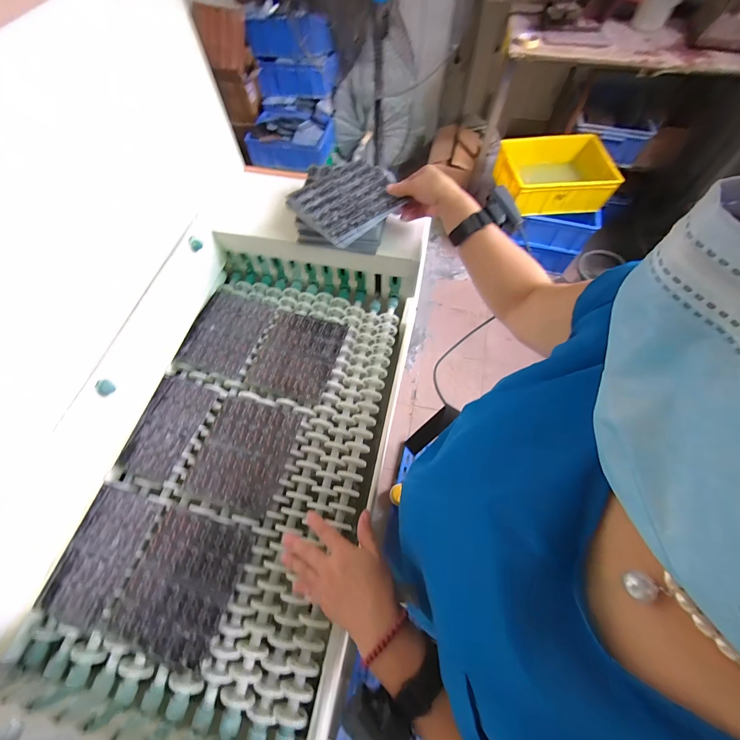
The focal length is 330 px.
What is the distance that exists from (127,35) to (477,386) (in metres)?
1.642

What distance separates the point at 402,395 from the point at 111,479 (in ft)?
4.083

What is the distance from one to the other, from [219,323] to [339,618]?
53.1cm

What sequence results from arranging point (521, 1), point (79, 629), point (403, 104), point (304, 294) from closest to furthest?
point (79, 629), point (304, 294), point (521, 1), point (403, 104)

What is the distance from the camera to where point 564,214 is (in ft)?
5.367

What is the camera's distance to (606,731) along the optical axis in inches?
5.95

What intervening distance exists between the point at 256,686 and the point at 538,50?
2052mm

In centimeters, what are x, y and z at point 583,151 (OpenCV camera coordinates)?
(100.3, -102.9, 155.9)

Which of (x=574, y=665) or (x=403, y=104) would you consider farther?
(x=403, y=104)

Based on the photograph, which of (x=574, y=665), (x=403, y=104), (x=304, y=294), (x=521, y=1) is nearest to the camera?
(x=574, y=665)

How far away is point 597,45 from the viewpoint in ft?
4.169

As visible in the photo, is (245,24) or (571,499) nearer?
(571,499)

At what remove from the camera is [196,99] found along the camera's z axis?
60.7cm

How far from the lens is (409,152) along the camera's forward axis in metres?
2.246

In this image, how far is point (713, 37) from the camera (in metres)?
1.154

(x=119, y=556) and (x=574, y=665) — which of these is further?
(x=119, y=556)

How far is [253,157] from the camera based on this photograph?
2.082 m

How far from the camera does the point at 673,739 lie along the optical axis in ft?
0.439

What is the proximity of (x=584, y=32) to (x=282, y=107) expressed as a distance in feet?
5.623

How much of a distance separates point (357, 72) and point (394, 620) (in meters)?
2.670

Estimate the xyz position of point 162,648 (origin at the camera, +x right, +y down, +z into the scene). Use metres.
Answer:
(-0.267, 0.359, 0.426)

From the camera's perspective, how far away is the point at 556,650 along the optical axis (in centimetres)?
17.5

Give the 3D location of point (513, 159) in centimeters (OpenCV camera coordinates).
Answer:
(72.6, -106.3, 167.1)
